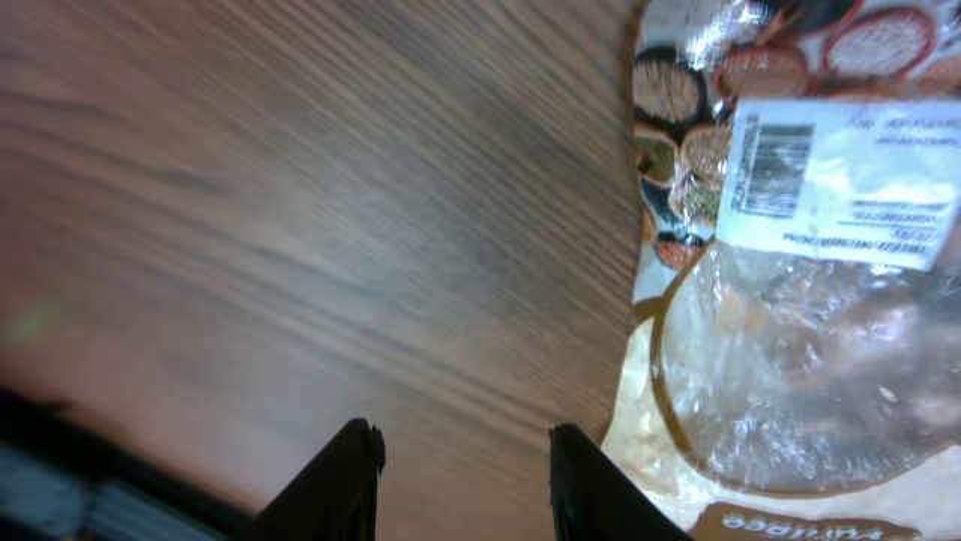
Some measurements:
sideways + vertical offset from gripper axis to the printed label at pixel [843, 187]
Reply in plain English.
It's 0.088 m to the right and 0.041 m up in the gripper's frame.

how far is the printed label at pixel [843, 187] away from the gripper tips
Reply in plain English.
Distance is 0.106 m.

